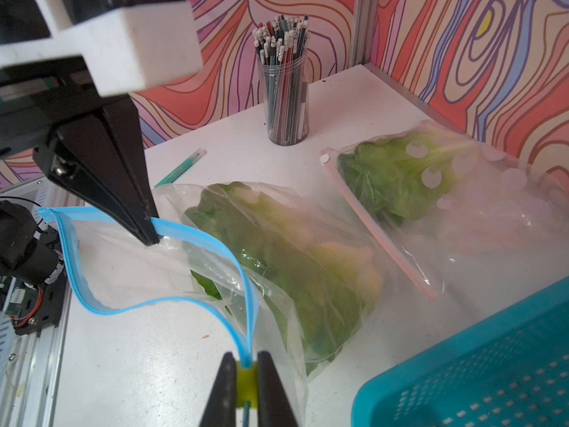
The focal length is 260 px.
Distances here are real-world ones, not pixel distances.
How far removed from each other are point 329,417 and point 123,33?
34.5 cm

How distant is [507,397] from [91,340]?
19.66 inches

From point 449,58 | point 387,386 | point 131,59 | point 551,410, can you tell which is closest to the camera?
point 131,59

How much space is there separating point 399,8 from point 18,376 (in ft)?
2.935

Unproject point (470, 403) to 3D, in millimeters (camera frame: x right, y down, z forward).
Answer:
(179, 174, 284)

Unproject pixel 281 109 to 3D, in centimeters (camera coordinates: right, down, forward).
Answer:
(-1.0, -17.7, 48.3)

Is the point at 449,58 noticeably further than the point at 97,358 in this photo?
Yes

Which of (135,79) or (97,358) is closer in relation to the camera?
(135,79)

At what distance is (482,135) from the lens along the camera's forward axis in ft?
1.649

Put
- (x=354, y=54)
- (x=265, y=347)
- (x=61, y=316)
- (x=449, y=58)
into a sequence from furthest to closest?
1. (x=354, y=54)
2. (x=449, y=58)
3. (x=61, y=316)
4. (x=265, y=347)

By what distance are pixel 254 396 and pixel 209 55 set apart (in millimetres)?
637

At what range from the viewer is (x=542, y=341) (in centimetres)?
30.1

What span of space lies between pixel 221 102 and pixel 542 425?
27.59 inches

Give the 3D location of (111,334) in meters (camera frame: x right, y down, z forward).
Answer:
(-0.255, 0.166, 0.344)

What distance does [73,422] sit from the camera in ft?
0.936

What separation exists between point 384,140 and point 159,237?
1.034 ft

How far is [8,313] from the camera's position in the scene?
1.144 ft

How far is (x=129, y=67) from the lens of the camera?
0.273 ft

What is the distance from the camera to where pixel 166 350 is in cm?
32.9

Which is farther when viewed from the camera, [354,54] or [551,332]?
[354,54]

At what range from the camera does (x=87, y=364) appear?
323mm

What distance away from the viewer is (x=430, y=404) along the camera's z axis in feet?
0.925

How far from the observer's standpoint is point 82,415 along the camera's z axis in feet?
0.947
